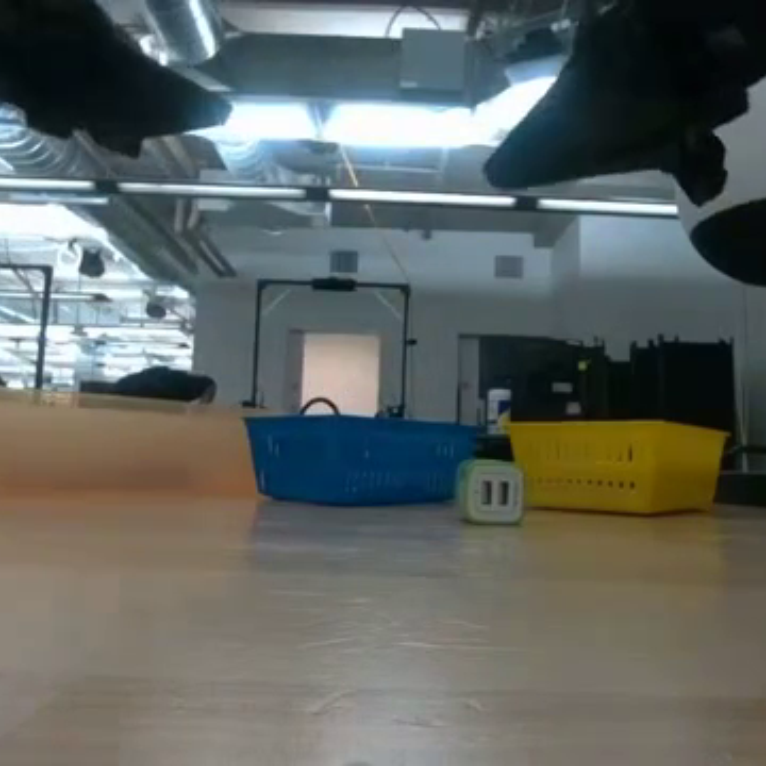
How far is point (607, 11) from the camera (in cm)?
27.1
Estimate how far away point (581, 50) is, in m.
0.288
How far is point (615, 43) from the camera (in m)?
0.266
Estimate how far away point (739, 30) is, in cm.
26.2
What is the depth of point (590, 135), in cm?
28.4
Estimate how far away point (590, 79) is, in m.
0.291
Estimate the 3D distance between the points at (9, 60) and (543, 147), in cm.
23.9
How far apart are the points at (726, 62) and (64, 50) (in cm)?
28.3
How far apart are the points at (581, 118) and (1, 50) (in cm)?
25.2
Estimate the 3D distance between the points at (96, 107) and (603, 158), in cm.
24.0
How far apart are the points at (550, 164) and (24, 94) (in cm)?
25.7
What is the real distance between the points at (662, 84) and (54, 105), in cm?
26.7
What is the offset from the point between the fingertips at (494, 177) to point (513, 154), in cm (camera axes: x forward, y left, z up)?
-1.2, -0.7, 0.7
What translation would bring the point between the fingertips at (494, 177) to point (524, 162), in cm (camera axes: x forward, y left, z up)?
-1.5, -1.1, 0.2
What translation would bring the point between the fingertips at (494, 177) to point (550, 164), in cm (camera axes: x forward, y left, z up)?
-1.8, -2.1, 0.0
